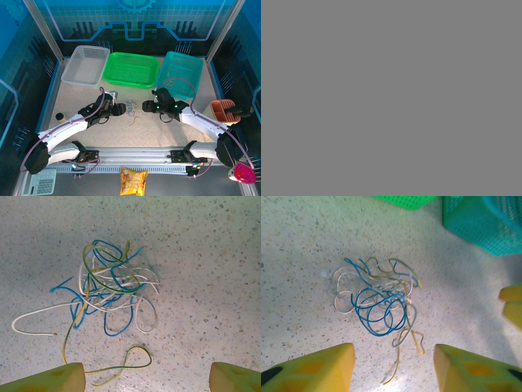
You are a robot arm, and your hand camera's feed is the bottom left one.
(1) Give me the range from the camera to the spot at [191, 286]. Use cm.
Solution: about 20.1 centimeters
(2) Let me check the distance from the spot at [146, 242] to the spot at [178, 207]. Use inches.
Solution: about 2.0 inches
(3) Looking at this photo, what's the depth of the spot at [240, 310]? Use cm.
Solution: about 17.6 centimeters
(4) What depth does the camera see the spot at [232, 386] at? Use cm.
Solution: about 6.8 centimeters
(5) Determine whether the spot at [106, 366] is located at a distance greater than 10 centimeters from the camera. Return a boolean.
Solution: true
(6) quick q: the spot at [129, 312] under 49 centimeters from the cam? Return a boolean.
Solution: true
